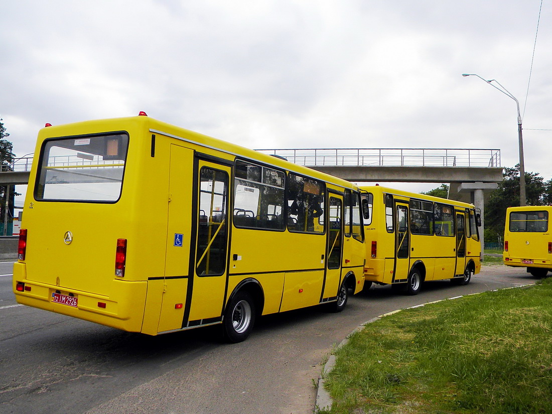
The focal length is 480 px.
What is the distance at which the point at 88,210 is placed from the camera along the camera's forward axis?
578cm

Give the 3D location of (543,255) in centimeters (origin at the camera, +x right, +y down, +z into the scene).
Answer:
(1123, 205, 2008)

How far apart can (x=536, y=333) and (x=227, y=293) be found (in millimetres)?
4350

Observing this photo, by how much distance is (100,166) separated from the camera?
19.4 feet

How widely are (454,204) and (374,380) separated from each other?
12.6 metres

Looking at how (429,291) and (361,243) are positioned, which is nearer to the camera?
(361,243)

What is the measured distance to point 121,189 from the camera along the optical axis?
5574mm

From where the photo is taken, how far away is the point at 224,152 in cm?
686

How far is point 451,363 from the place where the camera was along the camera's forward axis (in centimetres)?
552

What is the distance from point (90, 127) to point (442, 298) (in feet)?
36.0

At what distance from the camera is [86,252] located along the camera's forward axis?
5.71 meters

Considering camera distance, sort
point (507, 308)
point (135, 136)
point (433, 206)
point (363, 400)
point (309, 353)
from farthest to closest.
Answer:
point (433, 206) > point (507, 308) > point (309, 353) > point (135, 136) > point (363, 400)

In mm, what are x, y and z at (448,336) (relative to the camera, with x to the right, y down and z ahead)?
(2447, 1838, 6781)

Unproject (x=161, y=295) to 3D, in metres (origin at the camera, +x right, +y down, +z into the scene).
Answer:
(-1.37, 1.06, 5.72)

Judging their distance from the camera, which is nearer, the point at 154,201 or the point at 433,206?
the point at 154,201

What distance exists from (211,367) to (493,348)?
3.55m

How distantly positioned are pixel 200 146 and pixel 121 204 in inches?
56.1

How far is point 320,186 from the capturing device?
31.8 feet

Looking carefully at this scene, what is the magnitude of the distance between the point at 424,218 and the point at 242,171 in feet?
29.3

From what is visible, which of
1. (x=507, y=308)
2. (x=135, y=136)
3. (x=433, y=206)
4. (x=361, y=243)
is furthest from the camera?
(x=433, y=206)

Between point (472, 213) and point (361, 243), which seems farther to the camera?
point (472, 213)

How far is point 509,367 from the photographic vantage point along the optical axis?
16.7ft

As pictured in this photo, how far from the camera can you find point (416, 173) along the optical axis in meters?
34.9
